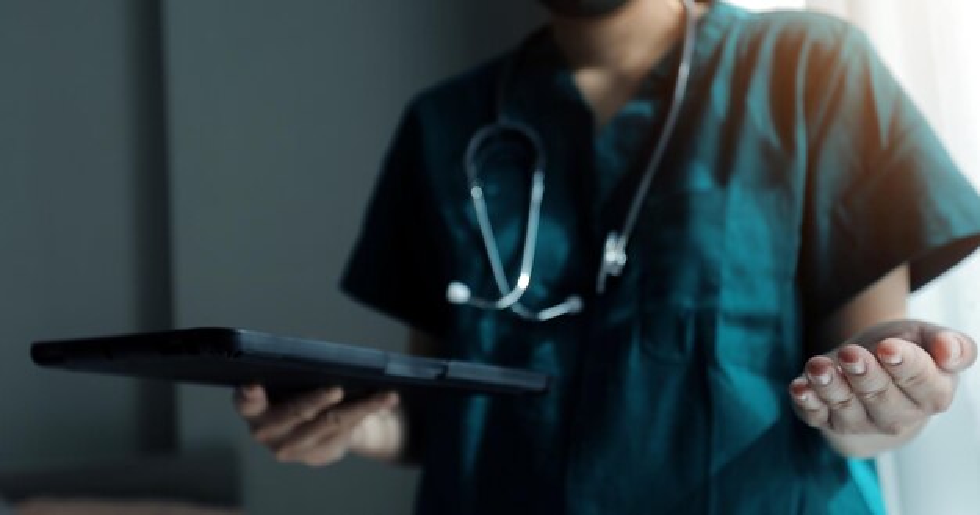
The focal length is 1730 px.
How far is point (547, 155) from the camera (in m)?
1.071
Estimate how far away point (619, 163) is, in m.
1.040
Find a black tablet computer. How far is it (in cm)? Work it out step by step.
Location: (276, 365)
Edge pixels: (32, 346), (548, 379)
Apparent span = sqrt((548 - 32)^2 + (379 - 346)^2) = 517 px
Physical span ≈ 27.0 cm
Depth = focal length * physical span / apparent span = 1730 * 27.0 / 517 = 90.3 cm
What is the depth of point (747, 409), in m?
0.954
